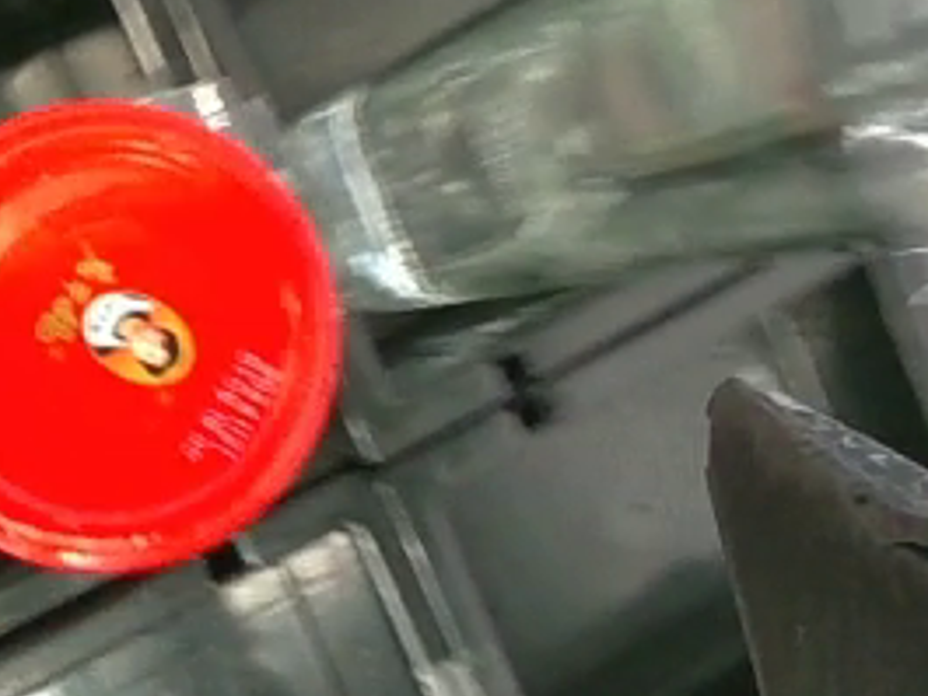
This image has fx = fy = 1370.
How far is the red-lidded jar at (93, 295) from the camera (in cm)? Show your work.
Actual size ≈ 6.5 cm
Opposite edges: (23, 113), (194, 553)
Apparent size = sqrt((194 - 23)^2 + (553 - 113)^2) = 472 px
Distance from the camera = focal length * actual size / apparent size = 1370 * 6.5 / 472 = 18.9 cm
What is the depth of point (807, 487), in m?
0.122
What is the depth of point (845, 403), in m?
0.375
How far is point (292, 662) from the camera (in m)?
0.332
